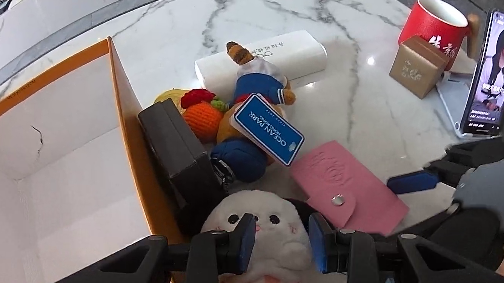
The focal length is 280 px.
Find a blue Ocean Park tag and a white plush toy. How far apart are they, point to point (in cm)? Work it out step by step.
Blue Ocean Park tag: at (256, 116), depth: about 22.7 cm
White plush toy: at (281, 269), depth: about 17.2 cm
Gap across the image: about 10.8 cm
Depth gap = 22.7 - 17.2 = 5.5 cm
Total distance = sqrt(gap across the image^2 + depth gap^2) = sqrt(10.8^2 + 5.5^2) = 12.1 cm
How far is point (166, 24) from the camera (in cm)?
41.2
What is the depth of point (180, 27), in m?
0.406
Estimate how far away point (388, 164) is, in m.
0.284
